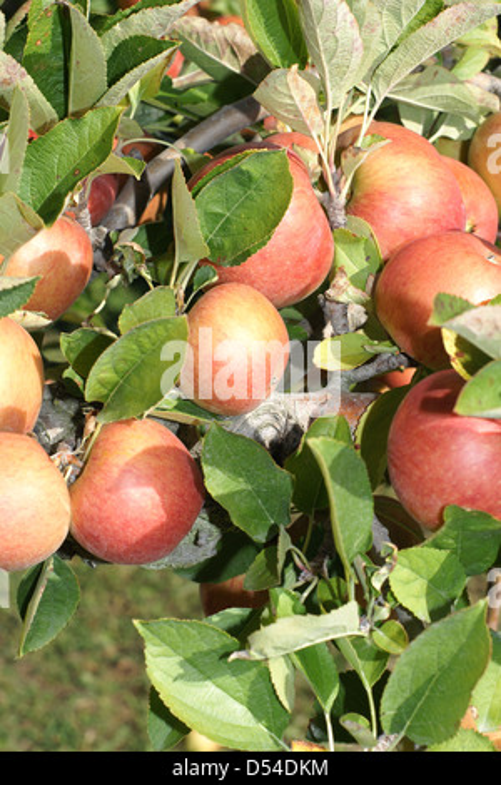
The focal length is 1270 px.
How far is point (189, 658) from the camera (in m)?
0.53
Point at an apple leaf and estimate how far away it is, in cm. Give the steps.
Location: (212, 685)
Endpoints: (136, 622), (283, 747)
Size in pixels = √((283 - 136)² + (747 - 622)²) = 193 px
Physical size ≈ 8.1 cm
Depth = focal length · physical size / size in pixels = 1270 · 8.1 / 193 = 53.3 cm
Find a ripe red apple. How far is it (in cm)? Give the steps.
Location: (288, 241)
Endpoints: (268, 141), (294, 303)
Size in pixels = √((294 - 268)² + (303 - 141)²) = 164 px
Physical size ≈ 7.6 cm
Depth = focal length · physical size / size in pixels = 1270 · 7.6 / 164 = 58.9 cm
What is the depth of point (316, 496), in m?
0.59
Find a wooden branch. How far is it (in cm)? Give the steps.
Location: (169, 156)
Endpoints: (104, 222), (254, 99)
Size in pixels = √((254 - 104)² + (222 - 99)²) = 194 px
Physical size ≈ 10.4 cm
Depth = focal length · physical size / size in pixels = 1270 · 10.4 / 194 = 68.1 cm
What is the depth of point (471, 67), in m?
0.72
